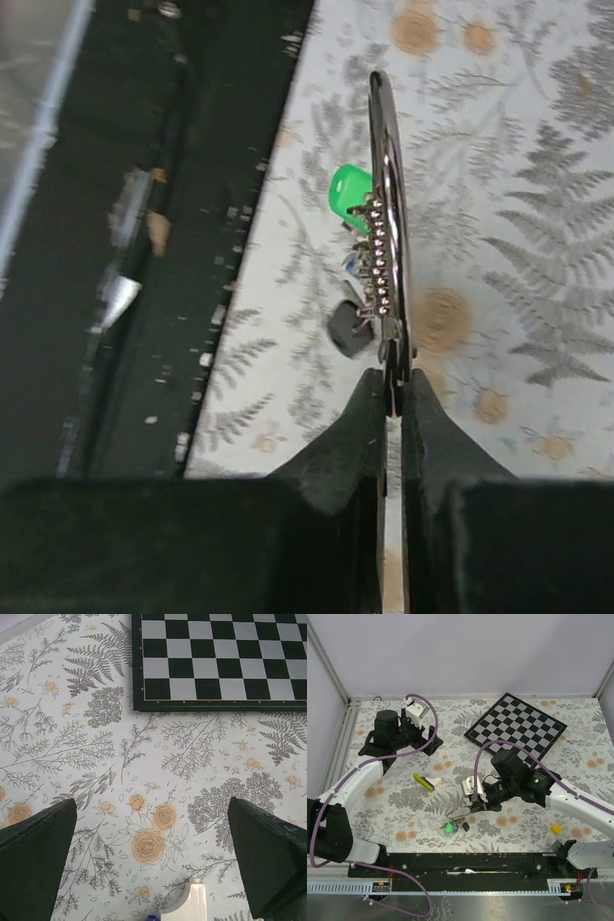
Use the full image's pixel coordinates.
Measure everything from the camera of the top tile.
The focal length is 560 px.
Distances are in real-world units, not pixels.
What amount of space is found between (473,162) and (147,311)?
20.4 centimetres

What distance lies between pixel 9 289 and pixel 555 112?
327mm

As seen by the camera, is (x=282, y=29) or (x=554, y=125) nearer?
(x=554, y=125)

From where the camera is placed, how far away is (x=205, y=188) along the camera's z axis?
0.328 m

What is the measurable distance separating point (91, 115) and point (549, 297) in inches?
11.07

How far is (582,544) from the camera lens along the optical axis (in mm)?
29

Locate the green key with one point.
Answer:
(349, 195)

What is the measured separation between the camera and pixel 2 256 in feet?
1.089

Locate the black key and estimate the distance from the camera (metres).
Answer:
(349, 331), 0.311 metres

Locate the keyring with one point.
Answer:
[385,166]

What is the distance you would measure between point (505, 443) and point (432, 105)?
20.2cm

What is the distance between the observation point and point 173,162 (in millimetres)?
332

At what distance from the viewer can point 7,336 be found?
326 millimetres

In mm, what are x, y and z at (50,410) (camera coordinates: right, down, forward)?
(-135, 55, 320)

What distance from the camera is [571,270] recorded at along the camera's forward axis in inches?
11.95

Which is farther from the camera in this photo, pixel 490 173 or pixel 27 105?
pixel 27 105

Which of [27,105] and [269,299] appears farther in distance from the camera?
[27,105]

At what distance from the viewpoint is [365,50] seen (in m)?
0.329

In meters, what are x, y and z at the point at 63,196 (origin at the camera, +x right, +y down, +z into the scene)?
(-0.133, -0.061, 0.332)

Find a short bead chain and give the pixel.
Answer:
(372, 256)

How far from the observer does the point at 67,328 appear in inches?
12.75
